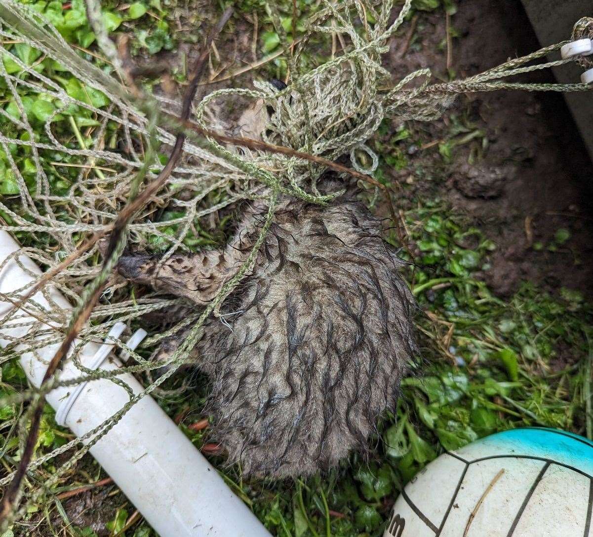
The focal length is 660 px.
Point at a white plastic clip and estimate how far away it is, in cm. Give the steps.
Pixel: (97, 364)
Edge pixels: (55, 418), (140, 328)
Span in pixels = sqrt((140 - 55)^2 + (418 - 328)^2) = 124 px
Real span ≈ 8.3 cm
Distance = focal length * real span / span in pixels = 660 * 8.3 / 124 = 44.2 cm
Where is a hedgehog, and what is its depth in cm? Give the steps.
Pixel: (294, 331)
Edge pixels: (244, 130), (303, 474)
Span in pixels = sqrt((303 - 244)^2 + (474 - 130)^2) = 349 px
Real span ≈ 21.4 cm
Distance = focal length * real span / span in pixels = 660 * 21.4 / 349 = 40.5 cm
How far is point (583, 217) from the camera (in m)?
0.50
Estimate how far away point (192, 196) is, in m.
0.49
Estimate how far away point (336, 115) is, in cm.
45.4
